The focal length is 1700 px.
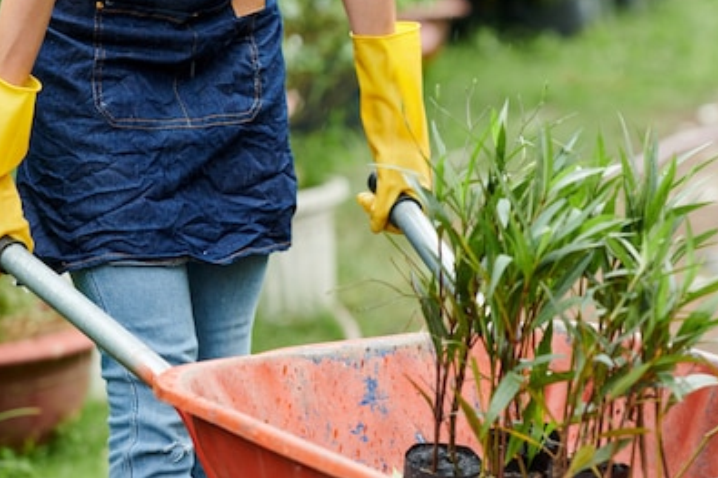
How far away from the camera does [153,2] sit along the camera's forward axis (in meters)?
2.37

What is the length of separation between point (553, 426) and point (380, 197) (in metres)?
0.59

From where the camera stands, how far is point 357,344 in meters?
2.25

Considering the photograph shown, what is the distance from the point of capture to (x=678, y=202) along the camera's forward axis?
195 centimetres

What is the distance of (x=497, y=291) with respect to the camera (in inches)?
73.7

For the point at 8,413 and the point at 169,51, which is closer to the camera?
the point at 169,51

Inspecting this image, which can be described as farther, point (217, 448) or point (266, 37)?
point (266, 37)

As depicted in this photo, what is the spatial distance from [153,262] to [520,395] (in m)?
0.60

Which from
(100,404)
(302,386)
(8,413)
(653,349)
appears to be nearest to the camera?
(653,349)

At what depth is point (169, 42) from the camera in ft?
7.80

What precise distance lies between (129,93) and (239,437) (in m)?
0.64

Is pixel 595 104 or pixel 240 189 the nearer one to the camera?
pixel 240 189

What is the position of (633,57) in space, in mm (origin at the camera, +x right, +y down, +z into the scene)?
(1425, -944, 8822)

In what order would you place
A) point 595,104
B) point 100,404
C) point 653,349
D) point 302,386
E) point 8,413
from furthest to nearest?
point 595,104, point 100,404, point 8,413, point 302,386, point 653,349

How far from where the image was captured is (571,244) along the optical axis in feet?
5.97

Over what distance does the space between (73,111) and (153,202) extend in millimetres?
164

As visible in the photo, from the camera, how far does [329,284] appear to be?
199 inches

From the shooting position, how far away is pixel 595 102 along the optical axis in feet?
25.5

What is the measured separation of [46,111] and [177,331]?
350 mm

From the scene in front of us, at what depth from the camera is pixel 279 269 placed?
191 inches

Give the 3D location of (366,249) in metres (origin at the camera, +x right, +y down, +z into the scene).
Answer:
(0.02, 0.04, 5.69)

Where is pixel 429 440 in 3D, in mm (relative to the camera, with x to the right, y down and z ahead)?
(97, 276, 2333)

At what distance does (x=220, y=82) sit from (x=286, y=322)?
8.29 feet
